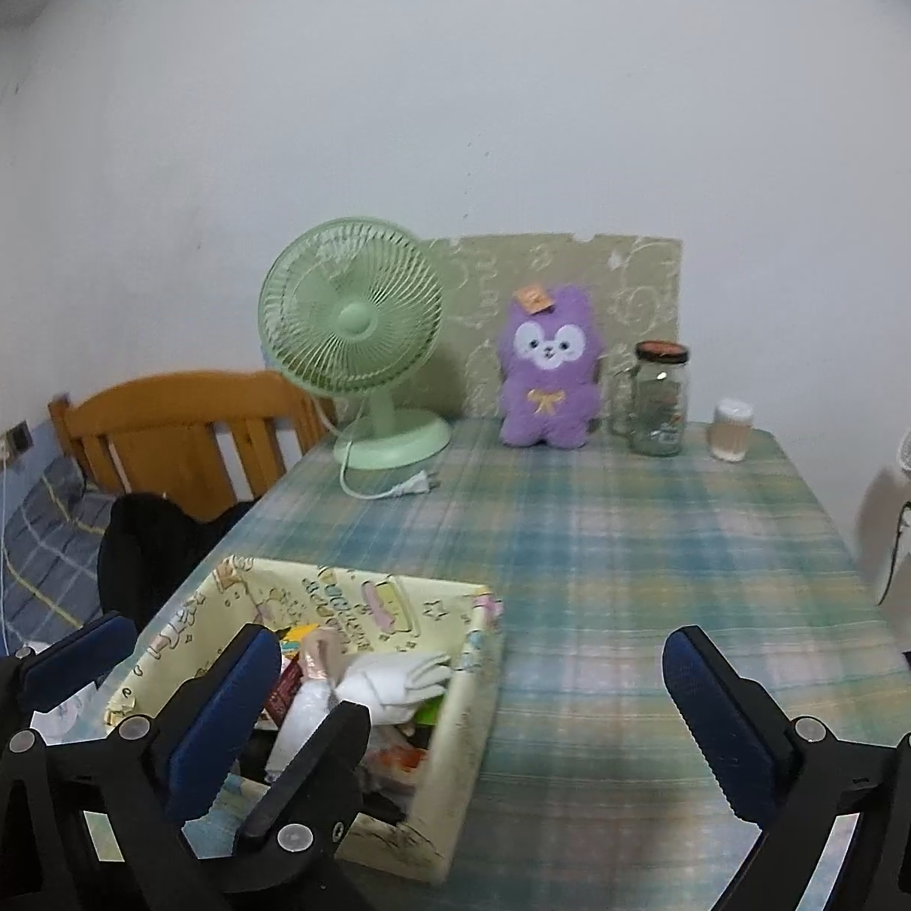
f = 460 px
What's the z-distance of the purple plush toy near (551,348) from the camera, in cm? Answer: 57.4cm
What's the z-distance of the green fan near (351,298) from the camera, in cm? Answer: 45.7cm
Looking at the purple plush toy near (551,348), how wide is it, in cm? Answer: 12.5cm
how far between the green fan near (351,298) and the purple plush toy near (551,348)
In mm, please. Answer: 262mm
